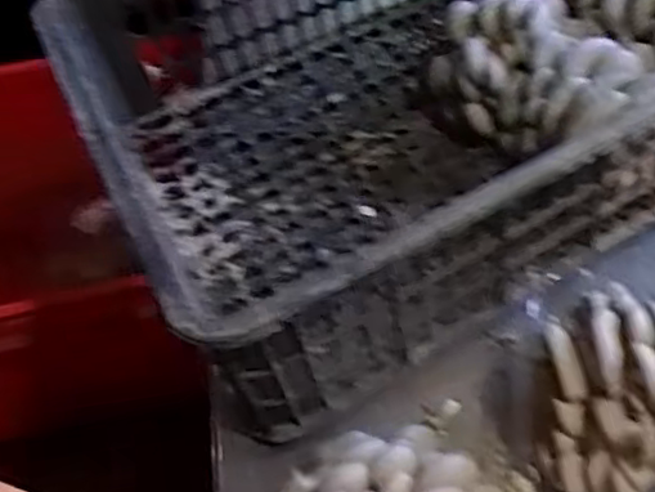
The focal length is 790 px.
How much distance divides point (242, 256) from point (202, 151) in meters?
0.135

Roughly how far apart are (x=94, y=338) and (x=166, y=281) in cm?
52.6

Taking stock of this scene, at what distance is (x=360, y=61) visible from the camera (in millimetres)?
807

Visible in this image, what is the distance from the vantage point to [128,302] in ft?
3.112

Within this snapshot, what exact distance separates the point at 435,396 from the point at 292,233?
0.196m

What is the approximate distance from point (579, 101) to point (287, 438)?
32.9cm

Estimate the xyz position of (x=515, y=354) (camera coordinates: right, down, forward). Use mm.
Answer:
(143, 82, 591)

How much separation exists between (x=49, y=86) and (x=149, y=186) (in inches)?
19.60

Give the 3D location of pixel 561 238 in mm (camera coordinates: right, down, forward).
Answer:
(177, -5, 578)

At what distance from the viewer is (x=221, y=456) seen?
1.964ft

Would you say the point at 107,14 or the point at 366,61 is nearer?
the point at 107,14

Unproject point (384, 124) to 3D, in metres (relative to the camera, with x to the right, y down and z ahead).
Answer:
(0.055, -0.117, 0.749)

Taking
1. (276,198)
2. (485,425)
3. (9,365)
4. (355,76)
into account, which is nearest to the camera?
(485,425)

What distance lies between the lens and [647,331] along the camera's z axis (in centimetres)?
46.9

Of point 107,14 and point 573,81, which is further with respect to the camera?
point 107,14

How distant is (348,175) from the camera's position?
72.0 centimetres

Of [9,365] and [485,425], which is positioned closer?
[485,425]

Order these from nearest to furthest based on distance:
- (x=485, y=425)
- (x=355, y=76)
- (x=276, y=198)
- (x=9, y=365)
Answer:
1. (x=485, y=425)
2. (x=276, y=198)
3. (x=355, y=76)
4. (x=9, y=365)

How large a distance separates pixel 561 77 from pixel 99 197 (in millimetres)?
835

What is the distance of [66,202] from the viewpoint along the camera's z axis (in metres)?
1.277

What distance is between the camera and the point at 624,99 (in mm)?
559

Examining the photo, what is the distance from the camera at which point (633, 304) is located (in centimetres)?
48.1

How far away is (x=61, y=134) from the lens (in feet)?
3.993
